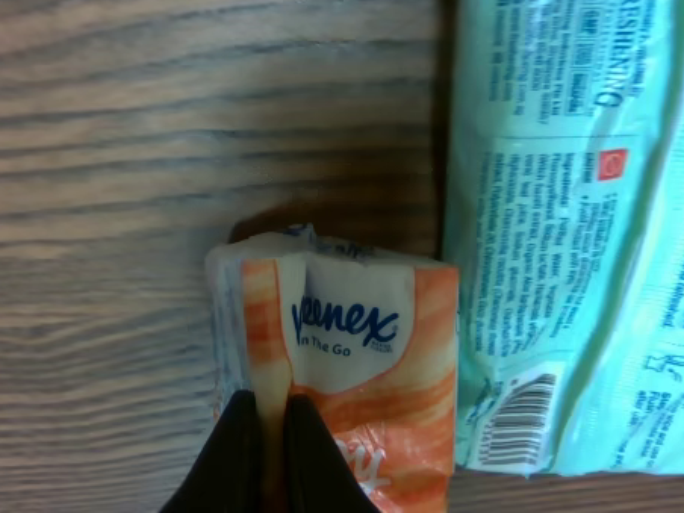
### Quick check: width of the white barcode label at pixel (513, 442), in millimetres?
13 mm

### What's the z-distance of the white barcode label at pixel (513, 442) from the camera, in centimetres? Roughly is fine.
11 cm

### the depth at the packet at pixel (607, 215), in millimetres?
89 mm

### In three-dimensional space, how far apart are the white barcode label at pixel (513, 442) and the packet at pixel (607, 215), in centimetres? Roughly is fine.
5 cm

